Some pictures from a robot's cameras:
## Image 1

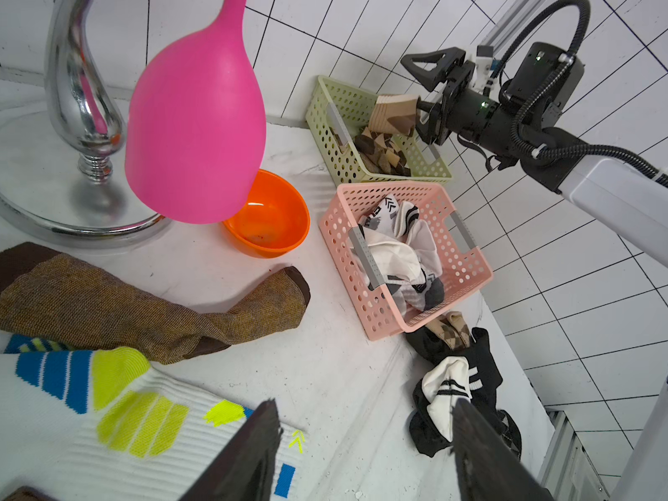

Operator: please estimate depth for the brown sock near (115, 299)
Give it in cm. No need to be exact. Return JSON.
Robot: {"estimate_cm": 23}
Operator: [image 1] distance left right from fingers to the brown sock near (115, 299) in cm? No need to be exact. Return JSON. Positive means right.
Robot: {"right_cm": -20}
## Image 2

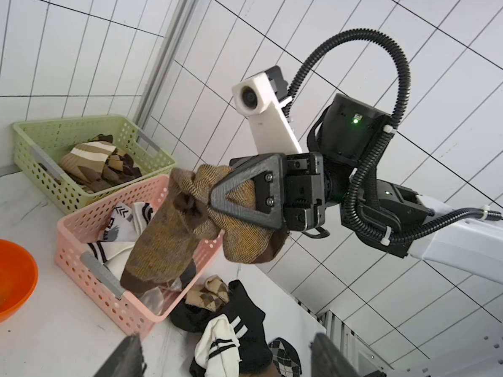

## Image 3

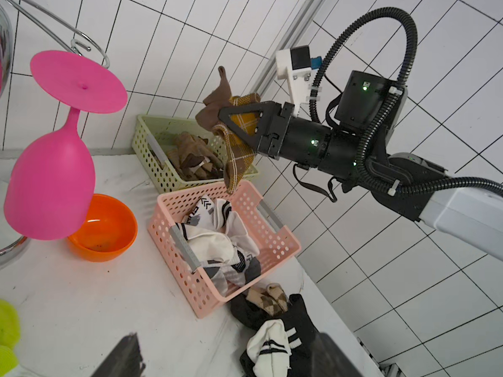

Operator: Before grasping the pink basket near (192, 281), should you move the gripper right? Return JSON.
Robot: {"estimate": false}
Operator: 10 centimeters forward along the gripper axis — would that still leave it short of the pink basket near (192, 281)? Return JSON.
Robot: {"estimate": true}
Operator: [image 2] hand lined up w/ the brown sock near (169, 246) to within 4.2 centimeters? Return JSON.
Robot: {"estimate": false}
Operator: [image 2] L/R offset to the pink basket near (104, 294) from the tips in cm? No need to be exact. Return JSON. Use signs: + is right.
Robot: {"right_cm": -17}
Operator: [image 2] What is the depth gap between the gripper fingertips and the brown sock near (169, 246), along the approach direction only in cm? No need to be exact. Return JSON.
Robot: {"estimate_cm": 15}
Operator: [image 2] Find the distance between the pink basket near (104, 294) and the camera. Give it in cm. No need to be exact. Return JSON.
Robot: {"estimate_cm": 43}
